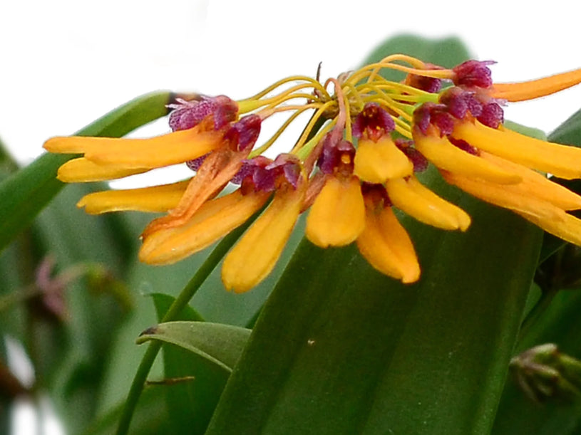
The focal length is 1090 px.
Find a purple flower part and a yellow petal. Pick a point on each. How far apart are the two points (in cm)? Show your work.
Purple flower part: at (202, 111), depth ~ 8.5 cm
Yellow petal: at (140, 148), depth ~ 8.0 cm
Offset in the image plane ~ 0.5 cm
Depth offset = 8.5 - 8.0 = 0.5 cm
Straight-line distance = sqrt(offset in the image plane**2 + depth offset**2) = sqrt(0.5**2 + 0.5**2) = 0.7 cm
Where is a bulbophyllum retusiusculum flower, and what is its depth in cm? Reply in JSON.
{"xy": [340, 166], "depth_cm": 8.1}
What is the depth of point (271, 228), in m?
0.079
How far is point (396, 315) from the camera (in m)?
0.086
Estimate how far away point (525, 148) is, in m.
0.079
